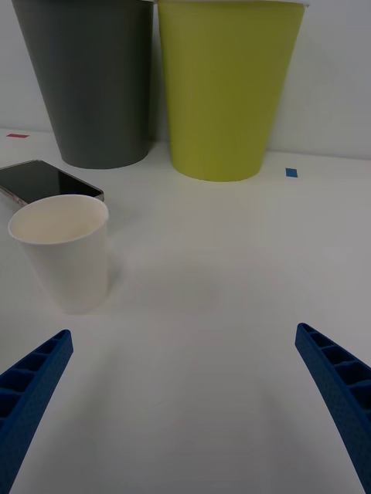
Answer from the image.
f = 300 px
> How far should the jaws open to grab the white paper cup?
0.064 meters
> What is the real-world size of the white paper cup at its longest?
0.095 meters
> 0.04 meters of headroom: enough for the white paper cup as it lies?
nope
